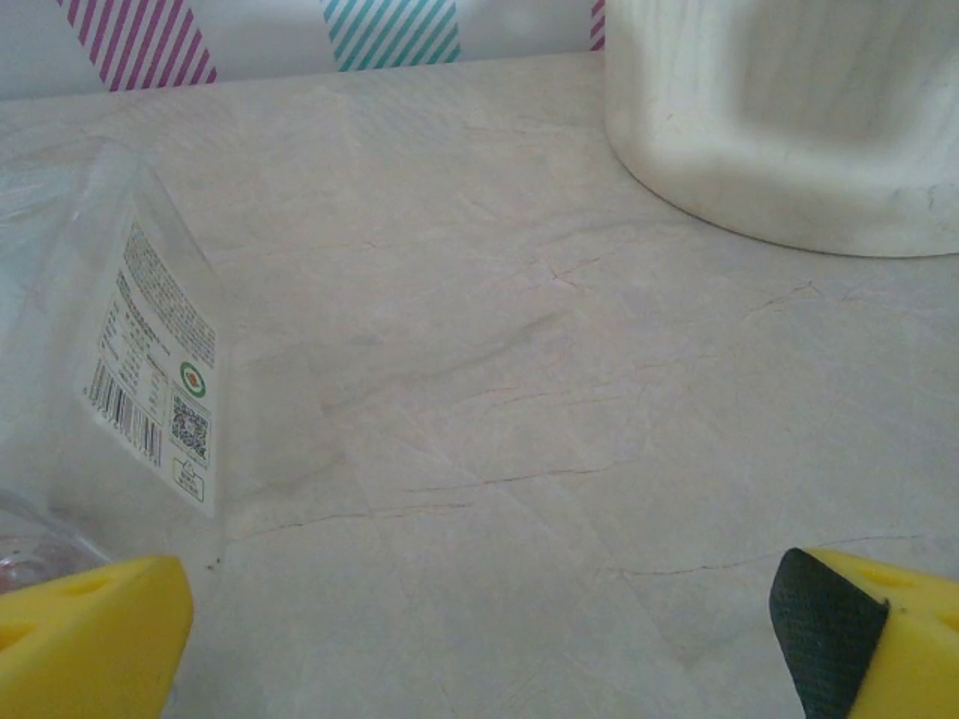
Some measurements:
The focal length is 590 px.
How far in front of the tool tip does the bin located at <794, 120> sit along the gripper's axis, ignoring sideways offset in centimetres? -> 16.1
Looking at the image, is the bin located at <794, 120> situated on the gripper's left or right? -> right
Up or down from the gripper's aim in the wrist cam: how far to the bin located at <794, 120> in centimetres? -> 5.7 up
